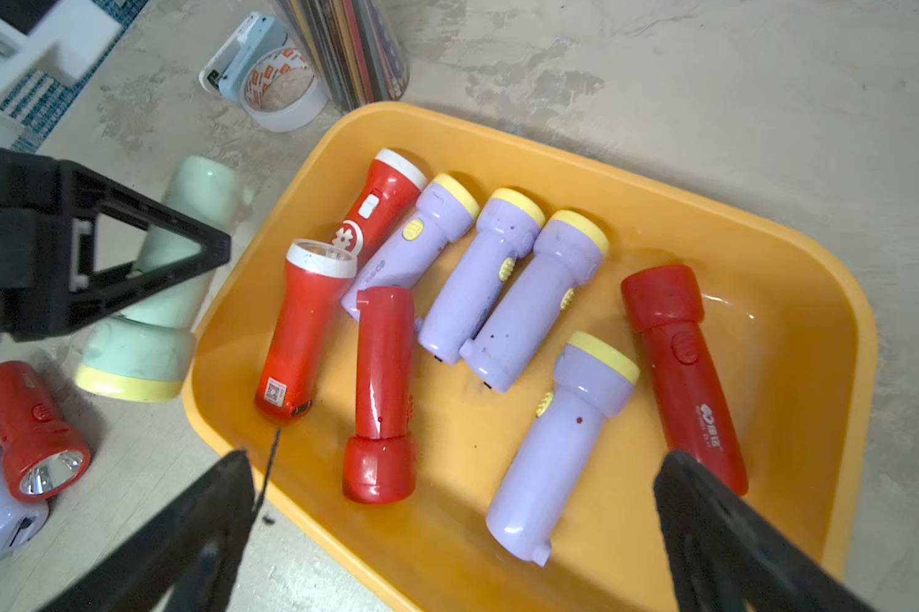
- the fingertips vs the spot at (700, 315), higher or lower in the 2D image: lower
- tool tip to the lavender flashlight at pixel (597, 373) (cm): 17
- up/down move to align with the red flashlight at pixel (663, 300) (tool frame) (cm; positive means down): +6
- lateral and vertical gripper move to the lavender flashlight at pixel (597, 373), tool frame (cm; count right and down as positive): +8, +8
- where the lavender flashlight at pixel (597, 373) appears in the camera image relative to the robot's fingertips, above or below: above
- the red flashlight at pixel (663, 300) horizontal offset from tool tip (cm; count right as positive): +13
